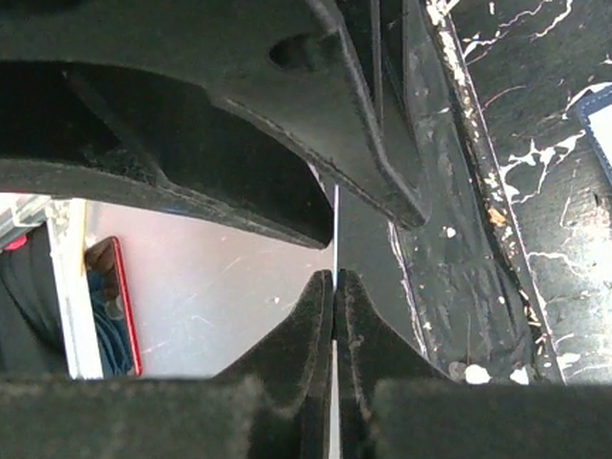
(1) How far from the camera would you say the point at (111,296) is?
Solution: Roughly 63.9 cm.
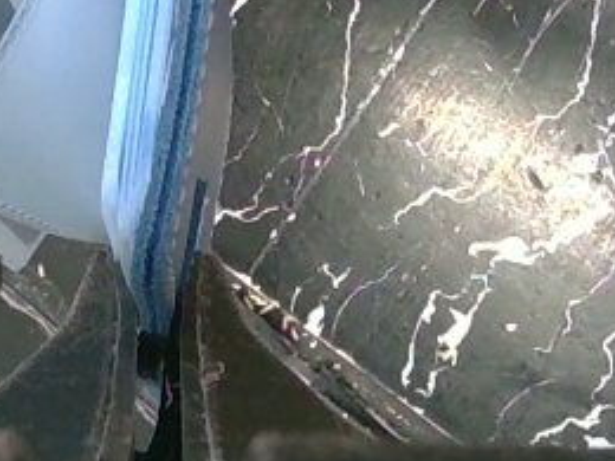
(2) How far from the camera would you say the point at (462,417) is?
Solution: Roughly 38.3 cm.
